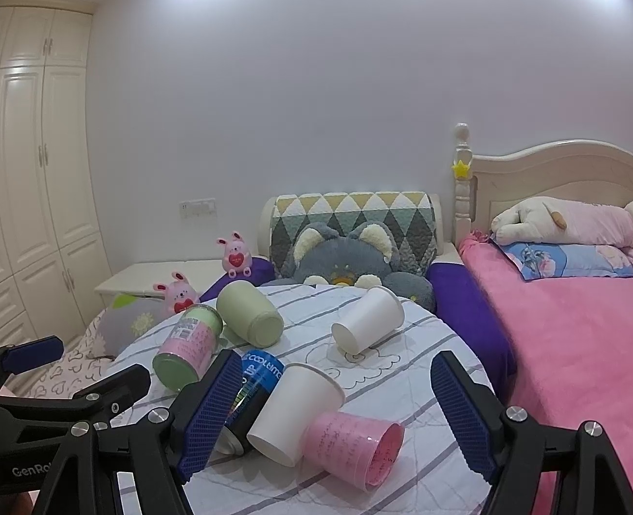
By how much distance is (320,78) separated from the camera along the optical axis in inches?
44.77

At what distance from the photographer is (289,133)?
1257 mm

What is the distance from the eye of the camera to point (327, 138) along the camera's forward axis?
4.034 ft

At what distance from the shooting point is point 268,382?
290 mm

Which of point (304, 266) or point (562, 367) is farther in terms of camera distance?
point (304, 266)

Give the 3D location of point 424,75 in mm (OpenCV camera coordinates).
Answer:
(436, -776, 1038)

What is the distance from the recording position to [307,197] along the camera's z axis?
128.6 centimetres

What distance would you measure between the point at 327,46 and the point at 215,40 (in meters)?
0.578

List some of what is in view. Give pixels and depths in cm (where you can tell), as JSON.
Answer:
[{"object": "green cup", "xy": [248, 314], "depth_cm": 41.8}, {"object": "pink cup", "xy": [351, 445], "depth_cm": 19.9}, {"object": "white paper cup", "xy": [295, 411], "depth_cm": 24.1}, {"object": "pink bed", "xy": [608, 357]}, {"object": "blue CoolTowel can", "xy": [251, 391], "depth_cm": 27.2}, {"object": "pink-green can", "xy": [188, 350], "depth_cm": 33.9}]

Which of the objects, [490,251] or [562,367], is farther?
[490,251]

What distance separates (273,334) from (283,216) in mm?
859

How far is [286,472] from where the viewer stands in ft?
0.742

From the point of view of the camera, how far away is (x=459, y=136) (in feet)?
3.524

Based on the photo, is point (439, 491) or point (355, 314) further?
point (355, 314)

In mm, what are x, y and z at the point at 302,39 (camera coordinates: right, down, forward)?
(-78, -973, 1084)

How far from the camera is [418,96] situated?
1080 millimetres

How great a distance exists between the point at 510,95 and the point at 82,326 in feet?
8.966

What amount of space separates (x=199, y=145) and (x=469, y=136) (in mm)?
1262
